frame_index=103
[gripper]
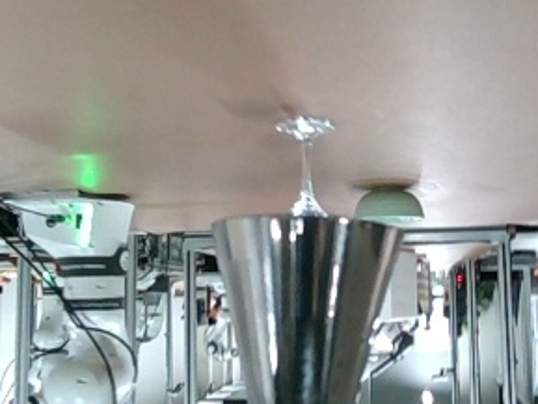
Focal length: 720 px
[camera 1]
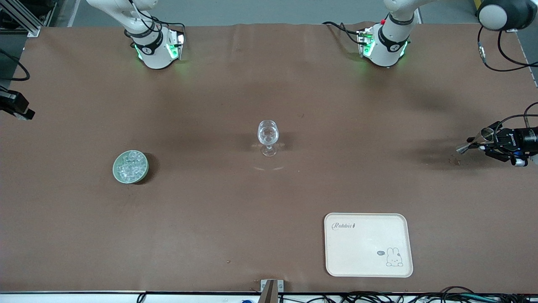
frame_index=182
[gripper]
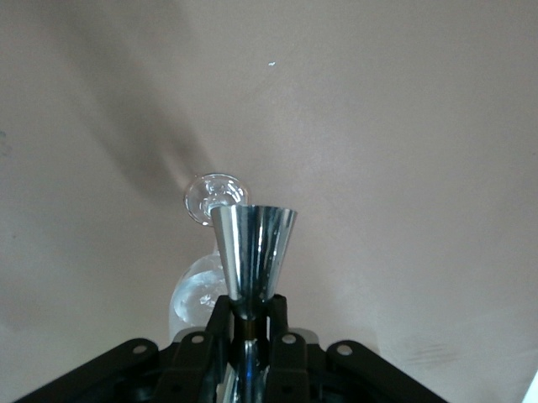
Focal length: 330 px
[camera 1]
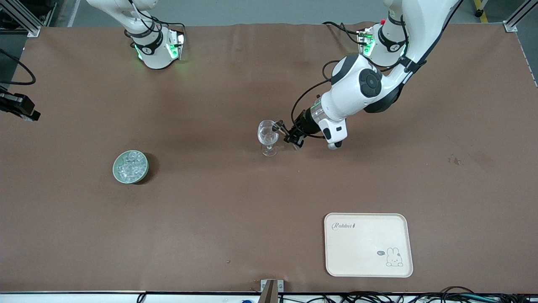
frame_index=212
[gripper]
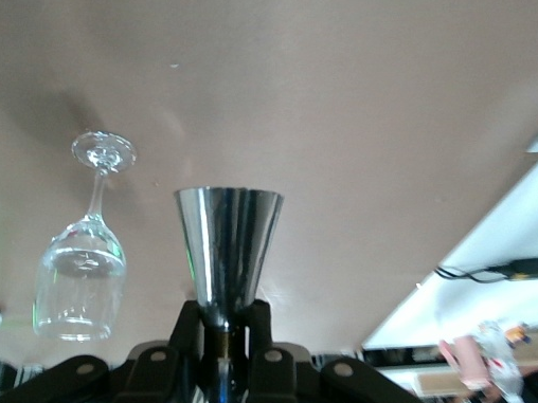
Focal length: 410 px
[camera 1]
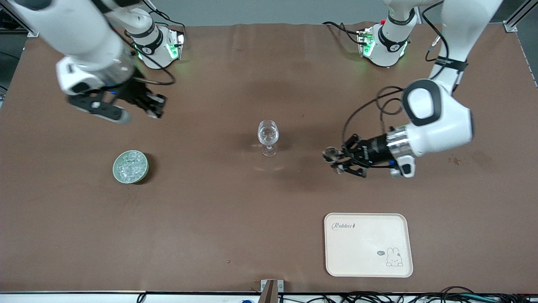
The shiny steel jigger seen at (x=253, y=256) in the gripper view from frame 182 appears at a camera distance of 14 centimeters.
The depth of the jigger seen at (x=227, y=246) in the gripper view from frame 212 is 13 centimeters.
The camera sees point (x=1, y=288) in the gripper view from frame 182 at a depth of 38 centimeters.
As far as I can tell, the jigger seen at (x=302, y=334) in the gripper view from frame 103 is 13 centimeters from the camera.
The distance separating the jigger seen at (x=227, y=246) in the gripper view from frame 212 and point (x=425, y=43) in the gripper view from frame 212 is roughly 31 centimeters.
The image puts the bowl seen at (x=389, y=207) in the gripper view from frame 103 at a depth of 128 centimeters.
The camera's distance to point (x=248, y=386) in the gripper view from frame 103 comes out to 14 centimeters.
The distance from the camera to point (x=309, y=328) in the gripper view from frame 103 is 13 centimeters.
